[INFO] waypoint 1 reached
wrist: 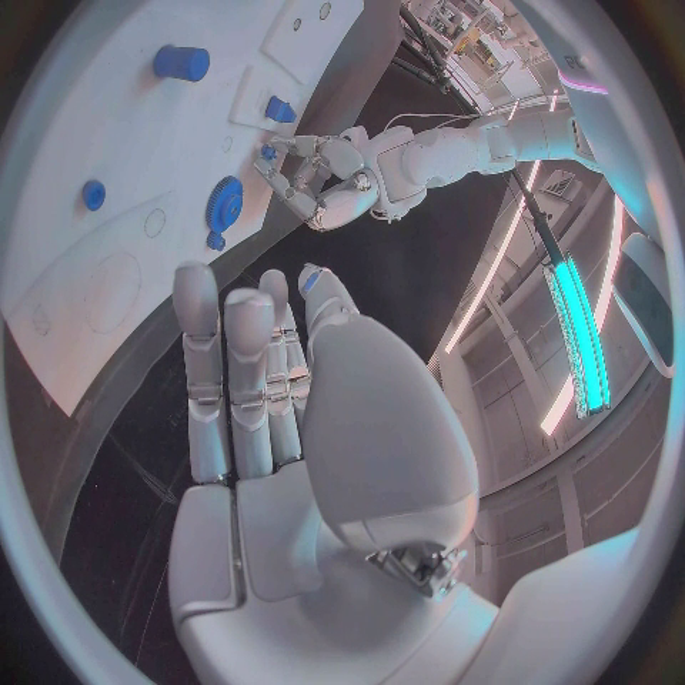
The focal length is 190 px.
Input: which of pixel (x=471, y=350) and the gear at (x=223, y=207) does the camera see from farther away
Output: pixel (x=471, y=350)
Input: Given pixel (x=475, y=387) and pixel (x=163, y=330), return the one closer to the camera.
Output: pixel (x=163, y=330)
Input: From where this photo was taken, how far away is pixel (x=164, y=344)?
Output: about 22.1 centimetres
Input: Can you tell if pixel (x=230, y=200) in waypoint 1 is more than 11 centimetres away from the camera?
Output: yes
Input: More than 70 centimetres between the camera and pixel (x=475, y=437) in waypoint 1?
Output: yes
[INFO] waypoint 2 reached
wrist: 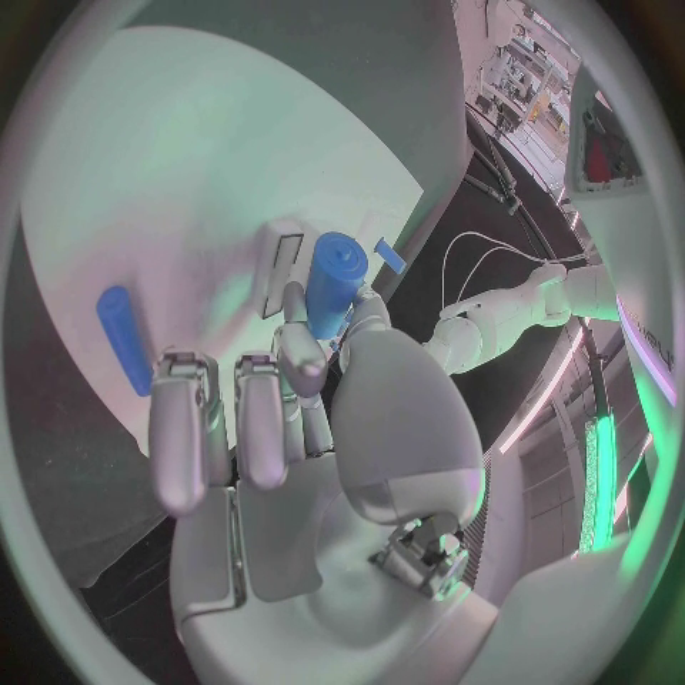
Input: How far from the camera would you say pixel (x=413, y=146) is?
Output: about 15.8 centimetres
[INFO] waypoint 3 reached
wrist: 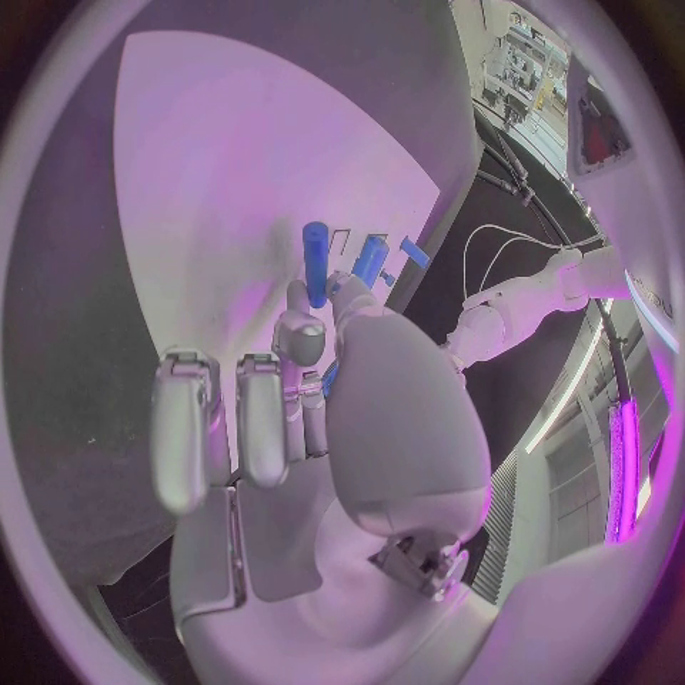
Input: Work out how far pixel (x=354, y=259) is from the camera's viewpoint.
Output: about 16.6 centimetres
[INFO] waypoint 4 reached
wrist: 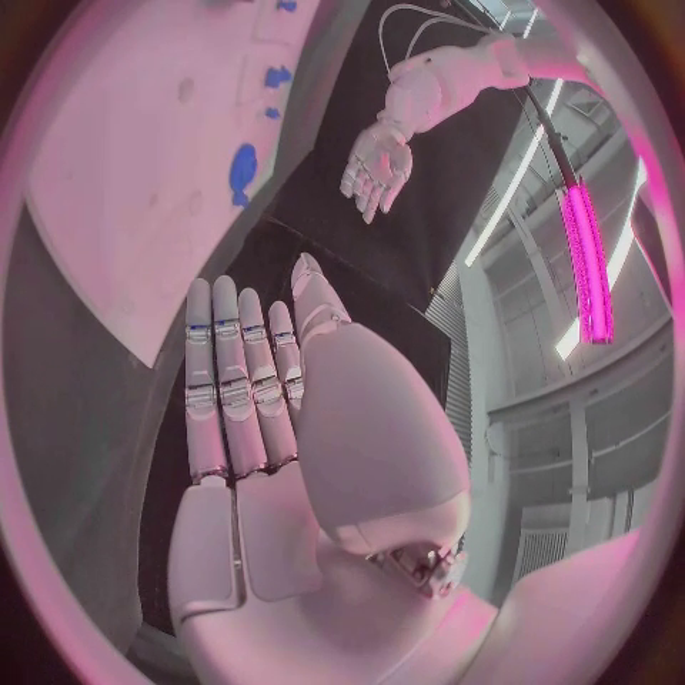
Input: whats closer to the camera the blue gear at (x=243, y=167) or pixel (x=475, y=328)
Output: the blue gear at (x=243, y=167)
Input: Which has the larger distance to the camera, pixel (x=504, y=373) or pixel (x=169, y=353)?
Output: pixel (x=504, y=373)
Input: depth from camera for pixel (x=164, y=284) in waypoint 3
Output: about 6.7 centimetres
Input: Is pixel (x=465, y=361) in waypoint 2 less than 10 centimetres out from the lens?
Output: no
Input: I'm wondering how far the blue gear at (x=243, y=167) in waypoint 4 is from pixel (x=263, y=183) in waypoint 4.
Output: about 16.0 centimetres
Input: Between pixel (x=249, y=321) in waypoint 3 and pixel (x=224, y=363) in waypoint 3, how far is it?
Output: about 3.2 centimetres
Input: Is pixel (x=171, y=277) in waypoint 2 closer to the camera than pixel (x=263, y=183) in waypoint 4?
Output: yes
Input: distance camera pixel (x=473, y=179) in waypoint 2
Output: about 47.5 centimetres
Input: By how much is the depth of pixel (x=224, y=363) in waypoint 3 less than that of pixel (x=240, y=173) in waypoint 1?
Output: 7.2 centimetres
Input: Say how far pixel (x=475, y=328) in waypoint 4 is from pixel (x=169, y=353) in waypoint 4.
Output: about 217.7 centimetres
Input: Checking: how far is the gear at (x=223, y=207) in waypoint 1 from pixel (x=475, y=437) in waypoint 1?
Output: about 235.3 centimetres
